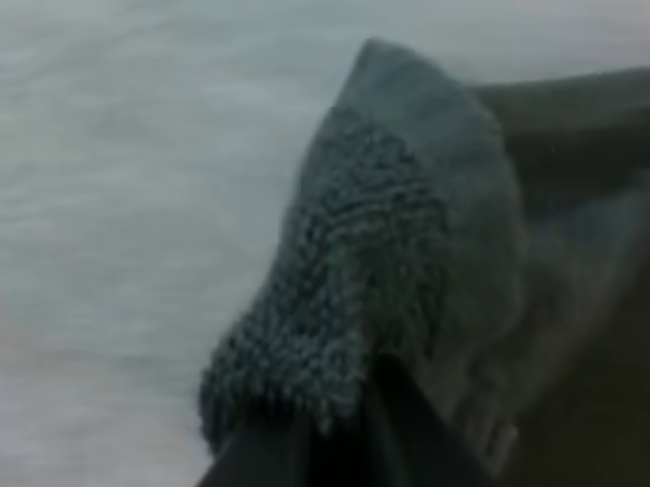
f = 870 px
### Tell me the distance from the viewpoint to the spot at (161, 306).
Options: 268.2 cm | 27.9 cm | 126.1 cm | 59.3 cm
27.9 cm

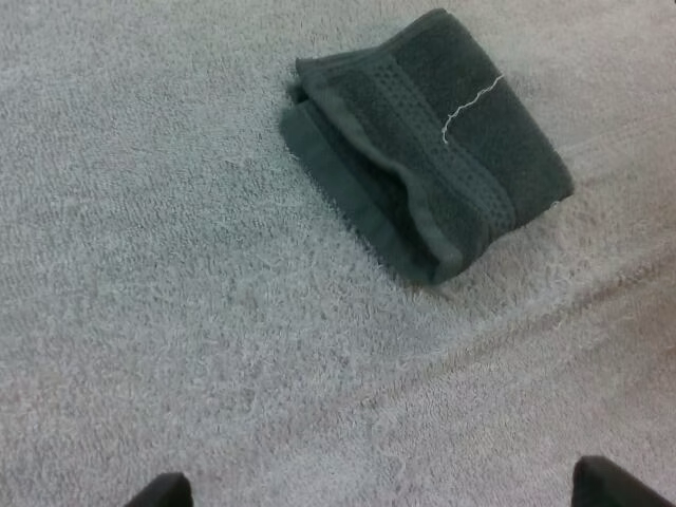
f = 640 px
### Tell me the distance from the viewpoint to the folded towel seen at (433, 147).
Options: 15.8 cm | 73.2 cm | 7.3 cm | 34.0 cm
34.0 cm

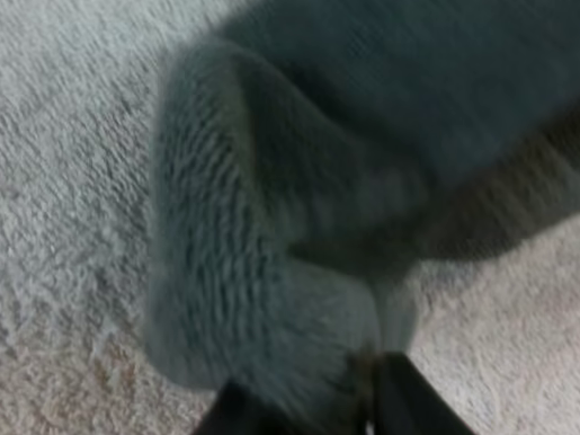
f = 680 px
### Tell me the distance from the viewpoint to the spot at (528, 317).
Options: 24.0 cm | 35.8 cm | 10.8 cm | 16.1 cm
24.0 cm

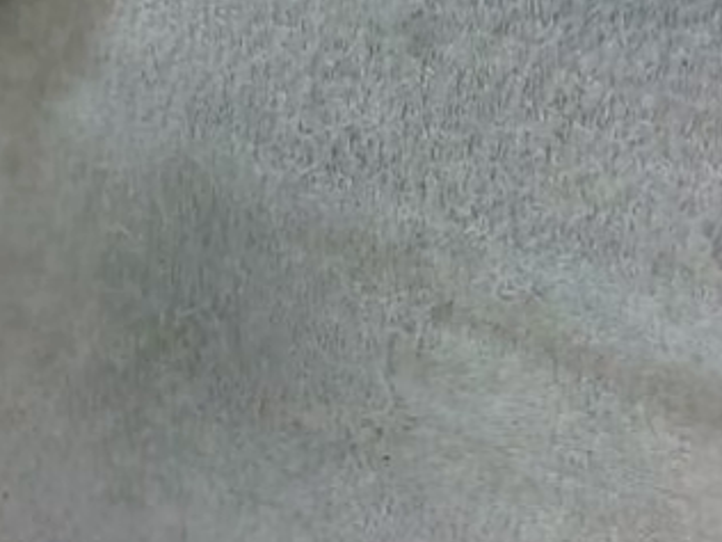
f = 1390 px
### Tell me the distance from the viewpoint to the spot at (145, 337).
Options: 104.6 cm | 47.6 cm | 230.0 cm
47.6 cm

